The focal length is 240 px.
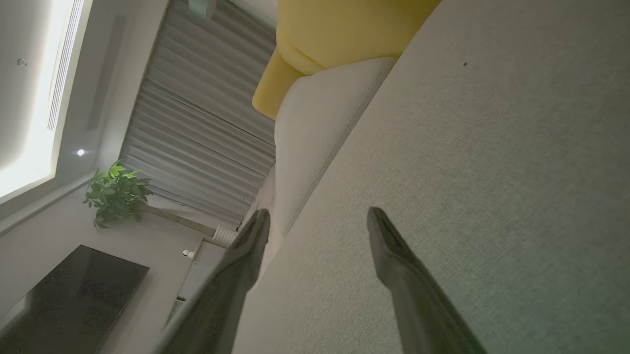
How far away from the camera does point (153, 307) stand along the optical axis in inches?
94.63

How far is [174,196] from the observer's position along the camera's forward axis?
12.866 feet

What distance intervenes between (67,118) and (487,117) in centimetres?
378.7

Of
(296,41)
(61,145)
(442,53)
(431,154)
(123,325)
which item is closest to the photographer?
(431,154)

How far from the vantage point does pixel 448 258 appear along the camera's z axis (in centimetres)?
15.6

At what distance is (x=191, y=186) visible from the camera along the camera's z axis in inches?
153.73

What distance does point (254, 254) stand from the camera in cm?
8.5

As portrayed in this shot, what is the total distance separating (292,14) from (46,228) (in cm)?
329.2

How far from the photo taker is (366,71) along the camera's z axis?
594mm

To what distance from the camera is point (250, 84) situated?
3400mm

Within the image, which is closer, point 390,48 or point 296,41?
point 390,48

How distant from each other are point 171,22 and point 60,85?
1493mm

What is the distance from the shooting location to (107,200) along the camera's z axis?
2.817m

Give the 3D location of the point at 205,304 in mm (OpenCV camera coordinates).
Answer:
(-29, 29, 64)

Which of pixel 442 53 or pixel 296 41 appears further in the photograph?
pixel 296 41

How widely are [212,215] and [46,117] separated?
2359 millimetres

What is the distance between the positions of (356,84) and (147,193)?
3371 millimetres

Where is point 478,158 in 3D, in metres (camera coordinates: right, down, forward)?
(0.114, -0.027, 0.168)

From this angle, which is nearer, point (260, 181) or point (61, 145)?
point (61, 145)

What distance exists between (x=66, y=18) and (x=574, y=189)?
11.693ft

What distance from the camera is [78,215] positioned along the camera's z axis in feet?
9.012

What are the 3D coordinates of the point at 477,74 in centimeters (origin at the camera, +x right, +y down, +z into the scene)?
(13.9, -10.5, 20.3)

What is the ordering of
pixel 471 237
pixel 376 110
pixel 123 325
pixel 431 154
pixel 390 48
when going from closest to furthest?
1. pixel 471 237
2. pixel 431 154
3. pixel 376 110
4. pixel 390 48
5. pixel 123 325
